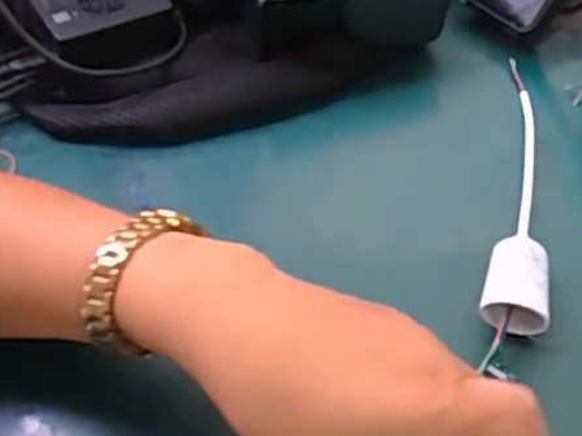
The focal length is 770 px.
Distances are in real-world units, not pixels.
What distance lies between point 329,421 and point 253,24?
0.288 metres

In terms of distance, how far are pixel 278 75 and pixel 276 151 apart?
0.161ft

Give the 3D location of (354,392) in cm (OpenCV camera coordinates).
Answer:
(2.2, 5.9, 27.1)

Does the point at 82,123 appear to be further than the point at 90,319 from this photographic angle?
Yes

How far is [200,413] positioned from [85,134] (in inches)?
8.03

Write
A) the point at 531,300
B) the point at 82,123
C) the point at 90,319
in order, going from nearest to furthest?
the point at 90,319 → the point at 531,300 → the point at 82,123

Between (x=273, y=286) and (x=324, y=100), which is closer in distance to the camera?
(x=273, y=286)

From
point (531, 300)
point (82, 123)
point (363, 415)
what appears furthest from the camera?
point (82, 123)

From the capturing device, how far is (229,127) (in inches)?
19.20

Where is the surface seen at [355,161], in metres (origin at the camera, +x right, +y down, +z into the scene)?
(0.041, -0.036, 0.485)

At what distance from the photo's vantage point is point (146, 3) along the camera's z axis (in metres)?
0.496

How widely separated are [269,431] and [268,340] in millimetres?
31

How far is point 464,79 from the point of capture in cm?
51.9

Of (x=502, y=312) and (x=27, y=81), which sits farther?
(x=27, y=81)

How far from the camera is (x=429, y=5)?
1.632ft

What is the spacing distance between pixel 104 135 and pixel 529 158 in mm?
260

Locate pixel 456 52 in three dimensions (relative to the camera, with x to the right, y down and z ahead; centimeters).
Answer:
(11.9, -11.9, 54.0)

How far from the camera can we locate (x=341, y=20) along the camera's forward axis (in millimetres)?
491

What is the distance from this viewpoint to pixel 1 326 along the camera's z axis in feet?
1.173

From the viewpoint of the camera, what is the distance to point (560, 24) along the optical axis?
0.550 m

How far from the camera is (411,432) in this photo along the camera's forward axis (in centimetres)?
27.4

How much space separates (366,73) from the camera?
513mm

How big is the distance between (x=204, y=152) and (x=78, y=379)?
0.539 ft
